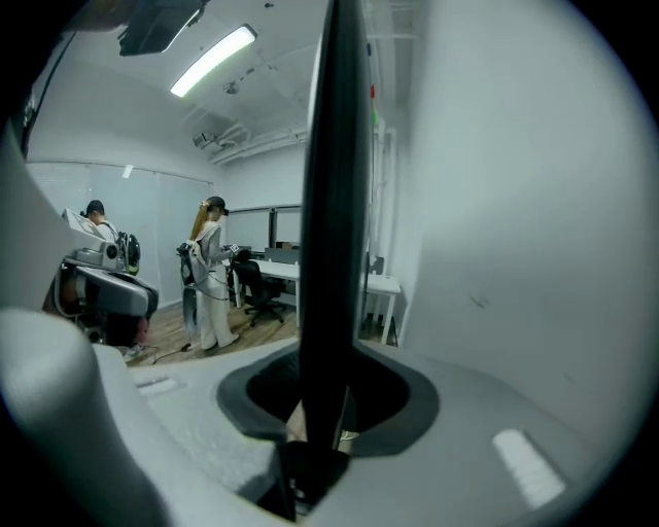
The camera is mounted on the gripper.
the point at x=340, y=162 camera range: 5.7 cm
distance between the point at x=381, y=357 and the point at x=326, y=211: 7.5 cm
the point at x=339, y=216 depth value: 6.1 cm
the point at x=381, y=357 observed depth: 7.0 cm
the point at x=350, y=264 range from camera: 6.4 cm
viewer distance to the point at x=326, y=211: 6.1 cm
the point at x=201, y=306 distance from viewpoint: 133.5 cm
